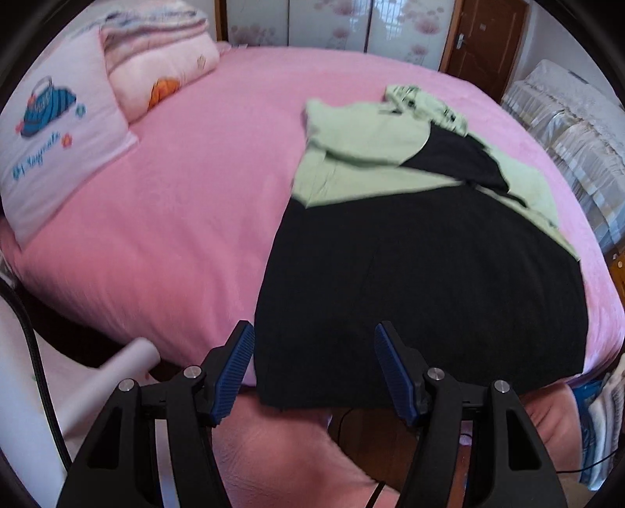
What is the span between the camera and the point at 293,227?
0.24 metres

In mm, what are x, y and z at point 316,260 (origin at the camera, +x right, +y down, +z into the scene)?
(5, -4, 221)

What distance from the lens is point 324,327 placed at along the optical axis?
0.19 metres

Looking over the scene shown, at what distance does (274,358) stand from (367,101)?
0.60m

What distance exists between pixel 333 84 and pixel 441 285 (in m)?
0.66

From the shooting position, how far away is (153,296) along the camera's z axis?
20.6 cm

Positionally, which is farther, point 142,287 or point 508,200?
point 508,200

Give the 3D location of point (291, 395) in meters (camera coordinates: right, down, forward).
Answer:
(-0.015, 0.105, 0.173)

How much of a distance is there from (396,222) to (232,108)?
44.3 centimetres

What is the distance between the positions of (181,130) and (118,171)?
15.5cm

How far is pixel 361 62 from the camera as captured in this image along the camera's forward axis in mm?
843

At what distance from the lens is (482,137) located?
0.44 metres

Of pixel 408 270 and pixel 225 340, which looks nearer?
pixel 225 340

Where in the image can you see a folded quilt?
(128,66)

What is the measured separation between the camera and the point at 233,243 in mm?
240

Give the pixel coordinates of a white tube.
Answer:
(117, 371)

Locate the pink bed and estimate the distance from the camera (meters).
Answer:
(188,203), 0.269 meters

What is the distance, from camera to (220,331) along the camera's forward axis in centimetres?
19.5

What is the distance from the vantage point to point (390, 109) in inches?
17.54
